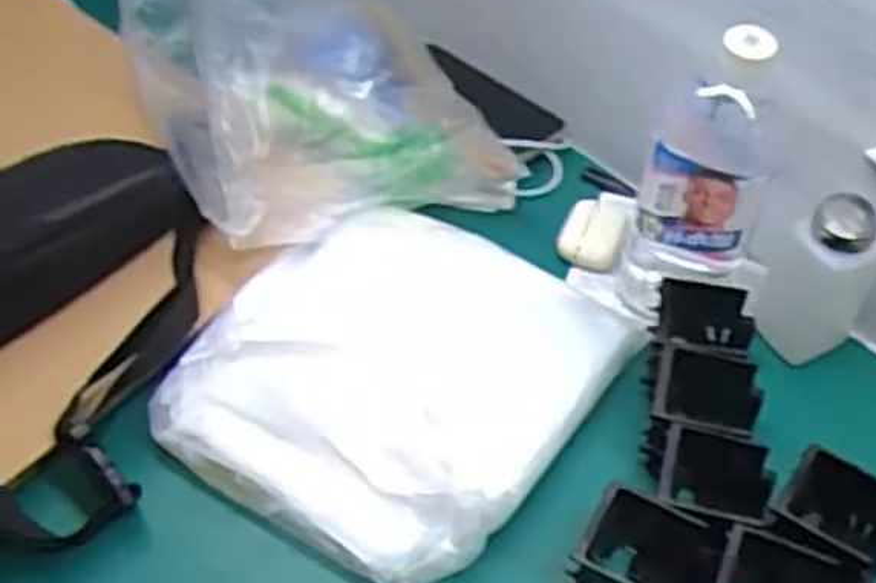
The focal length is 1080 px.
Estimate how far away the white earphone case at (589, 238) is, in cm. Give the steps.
Edge pixels: (609, 194), (584, 270)
True size ≈ 5.9 cm
Apparent size = √((609 - 584)² + (270 - 194)²) = 80 px
Depth = focal length · true size / apparent size = 1080 · 5.9 / 80 = 79.7 cm
